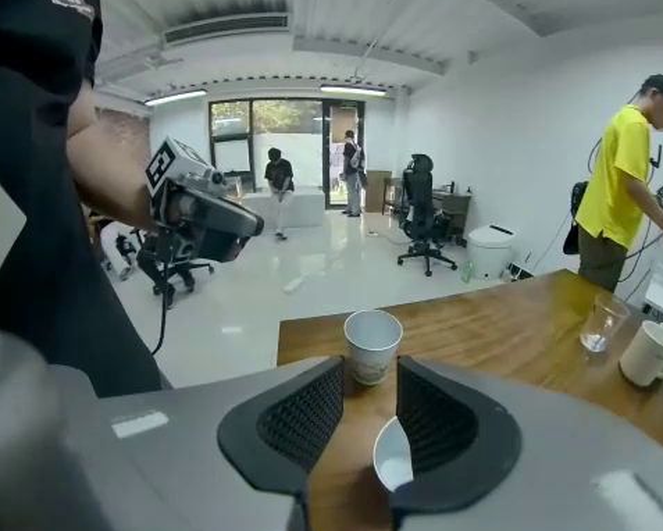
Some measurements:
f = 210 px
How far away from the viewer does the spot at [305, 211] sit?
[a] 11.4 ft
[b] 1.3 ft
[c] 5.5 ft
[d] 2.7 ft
[a]
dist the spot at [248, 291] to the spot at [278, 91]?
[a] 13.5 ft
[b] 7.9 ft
[a]
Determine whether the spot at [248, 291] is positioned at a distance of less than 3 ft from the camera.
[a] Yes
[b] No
[b]
